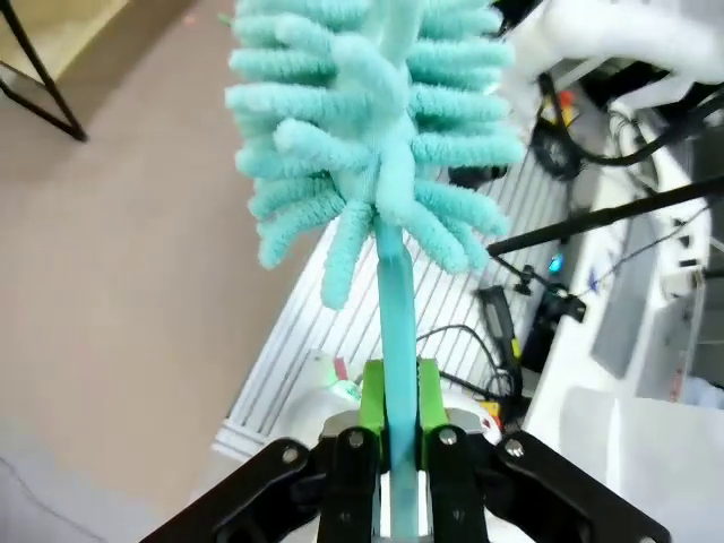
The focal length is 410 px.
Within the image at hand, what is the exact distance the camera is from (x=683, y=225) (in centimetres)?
97.4

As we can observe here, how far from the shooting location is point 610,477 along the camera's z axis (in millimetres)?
492

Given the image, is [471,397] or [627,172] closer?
[471,397]

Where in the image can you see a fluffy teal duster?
(373, 136)

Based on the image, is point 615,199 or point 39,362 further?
point 615,199

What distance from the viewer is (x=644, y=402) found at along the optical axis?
458mm

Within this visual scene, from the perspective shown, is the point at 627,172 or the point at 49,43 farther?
the point at 627,172

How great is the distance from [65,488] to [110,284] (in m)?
0.309

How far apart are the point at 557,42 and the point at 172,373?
797mm

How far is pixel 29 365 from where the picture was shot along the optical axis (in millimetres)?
420

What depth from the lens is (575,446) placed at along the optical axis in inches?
22.53

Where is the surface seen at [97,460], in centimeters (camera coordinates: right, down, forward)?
(-36.5, 25.1, 44.0)

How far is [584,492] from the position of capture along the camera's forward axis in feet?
0.266

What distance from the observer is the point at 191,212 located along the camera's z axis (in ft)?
1.707

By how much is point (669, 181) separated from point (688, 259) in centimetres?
24.2

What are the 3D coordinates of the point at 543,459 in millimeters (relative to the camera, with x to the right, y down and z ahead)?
(48, 49, 95)

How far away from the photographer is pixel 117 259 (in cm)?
48.0

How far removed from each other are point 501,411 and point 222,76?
795 mm
